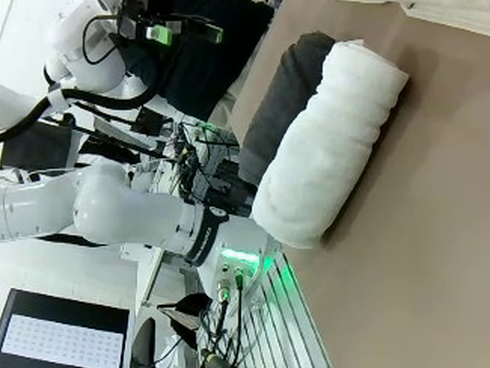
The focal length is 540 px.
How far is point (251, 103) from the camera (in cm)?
107.9
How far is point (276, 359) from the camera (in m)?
0.937
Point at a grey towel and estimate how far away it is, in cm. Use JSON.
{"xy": [296, 82], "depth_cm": 65.5}
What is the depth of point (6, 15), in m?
3.879
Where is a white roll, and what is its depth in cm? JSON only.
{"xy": [312, 175], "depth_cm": 51.9}
